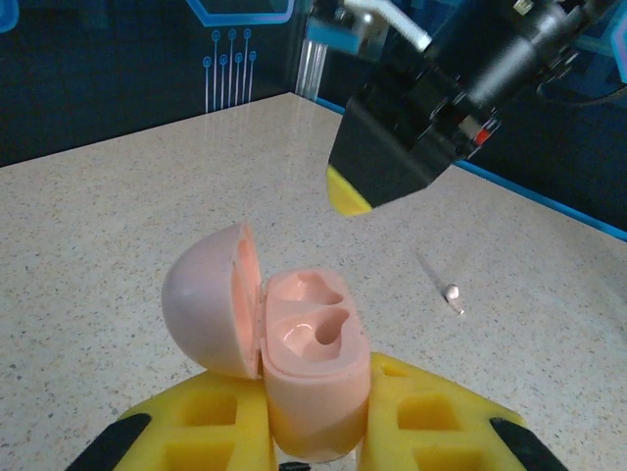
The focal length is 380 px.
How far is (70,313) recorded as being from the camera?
31.4cm

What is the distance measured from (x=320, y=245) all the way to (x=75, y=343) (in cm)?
25.7

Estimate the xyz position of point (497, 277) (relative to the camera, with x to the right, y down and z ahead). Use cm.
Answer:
(22.4, 5.1, 46.2)

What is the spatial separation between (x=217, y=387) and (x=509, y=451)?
4.9 centimetres

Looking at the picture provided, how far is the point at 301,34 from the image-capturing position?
78.7cm

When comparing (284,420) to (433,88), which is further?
(433,88)

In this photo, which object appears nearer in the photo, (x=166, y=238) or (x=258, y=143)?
(x=166, y=238)

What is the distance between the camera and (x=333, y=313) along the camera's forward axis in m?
0.080

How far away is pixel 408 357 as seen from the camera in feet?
1.130

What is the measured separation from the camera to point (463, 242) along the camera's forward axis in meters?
0.506

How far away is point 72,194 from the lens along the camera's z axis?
43.2 centimetres

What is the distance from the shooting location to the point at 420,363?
343 mm

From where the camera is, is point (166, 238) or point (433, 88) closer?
point (433, 88)

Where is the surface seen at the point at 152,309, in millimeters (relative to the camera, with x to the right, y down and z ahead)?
(-141, 65, 333)

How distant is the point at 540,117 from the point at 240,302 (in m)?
0.729

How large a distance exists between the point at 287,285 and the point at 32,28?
502 mm

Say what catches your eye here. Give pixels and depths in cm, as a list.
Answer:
- open pink charging case [309,362]: 6.6 cm

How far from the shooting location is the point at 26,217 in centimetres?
39.1
